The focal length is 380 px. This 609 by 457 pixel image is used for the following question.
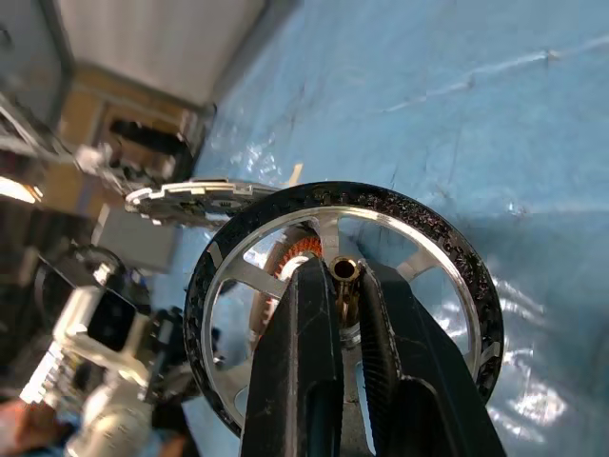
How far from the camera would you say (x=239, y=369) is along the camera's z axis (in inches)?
4.39

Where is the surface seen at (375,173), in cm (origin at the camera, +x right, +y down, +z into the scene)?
(4.7, -3.7, 23.4)

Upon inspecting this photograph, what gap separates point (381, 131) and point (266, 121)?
29.9cm

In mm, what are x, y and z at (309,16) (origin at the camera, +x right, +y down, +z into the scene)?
(12, -281, 481)

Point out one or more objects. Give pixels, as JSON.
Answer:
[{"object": "black ring", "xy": [428, 229]}]

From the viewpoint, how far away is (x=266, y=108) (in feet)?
1.74

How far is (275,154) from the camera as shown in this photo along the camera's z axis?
0.43m

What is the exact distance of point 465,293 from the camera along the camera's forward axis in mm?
106

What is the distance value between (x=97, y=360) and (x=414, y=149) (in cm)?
25.6

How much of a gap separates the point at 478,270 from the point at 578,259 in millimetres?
38

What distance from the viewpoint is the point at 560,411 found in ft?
0.36

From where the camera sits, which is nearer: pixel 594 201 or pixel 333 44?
pixel 594 201

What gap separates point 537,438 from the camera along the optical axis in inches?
4.41

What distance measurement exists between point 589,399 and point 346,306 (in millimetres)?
75

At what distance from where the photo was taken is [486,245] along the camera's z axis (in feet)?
0.48

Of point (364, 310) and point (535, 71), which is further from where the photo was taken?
point (535, 71)

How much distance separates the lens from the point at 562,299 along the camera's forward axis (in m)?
0.12

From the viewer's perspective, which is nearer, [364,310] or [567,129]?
[364,310]
